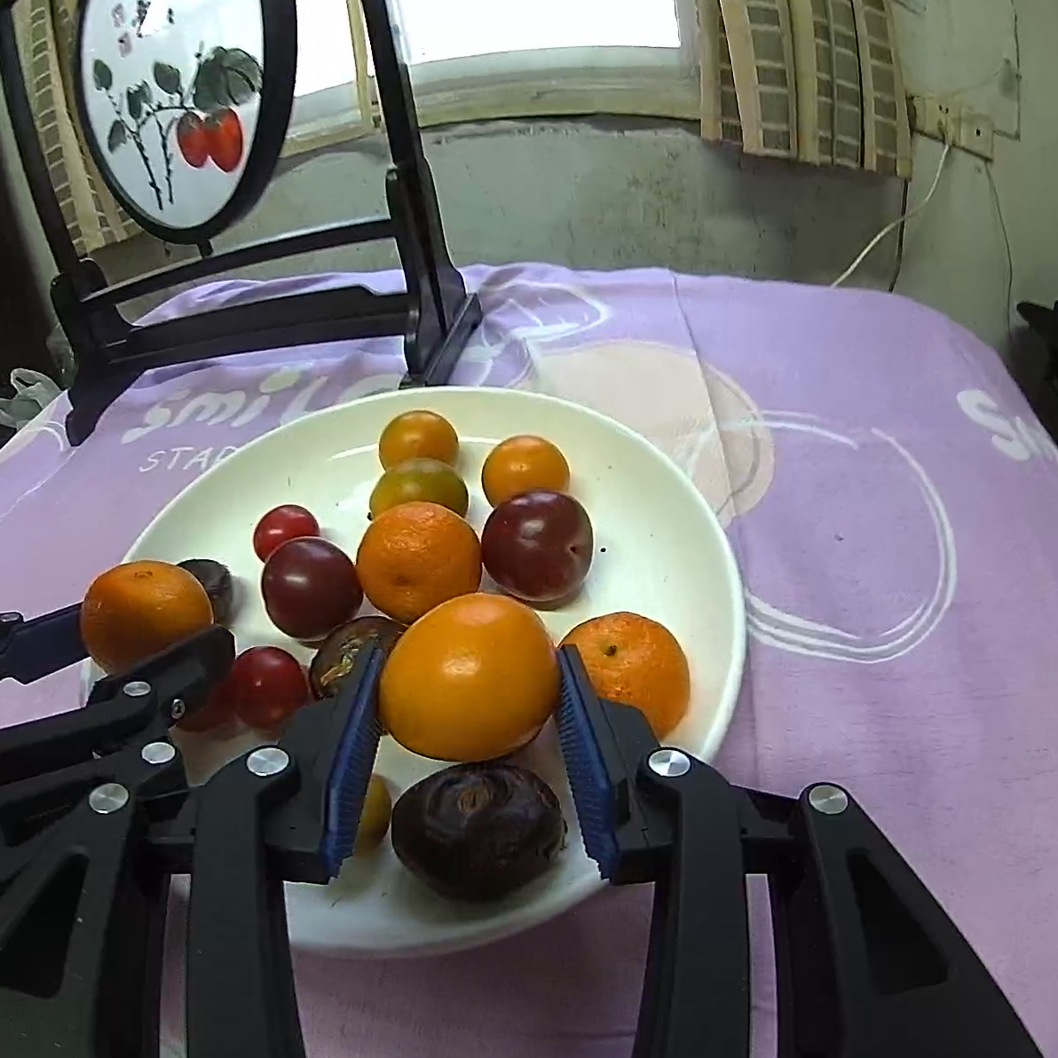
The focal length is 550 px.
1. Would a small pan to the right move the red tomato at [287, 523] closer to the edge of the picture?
yes
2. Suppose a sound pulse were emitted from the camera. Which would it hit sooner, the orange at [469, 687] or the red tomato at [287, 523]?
the orange
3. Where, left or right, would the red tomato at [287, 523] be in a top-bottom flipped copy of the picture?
left
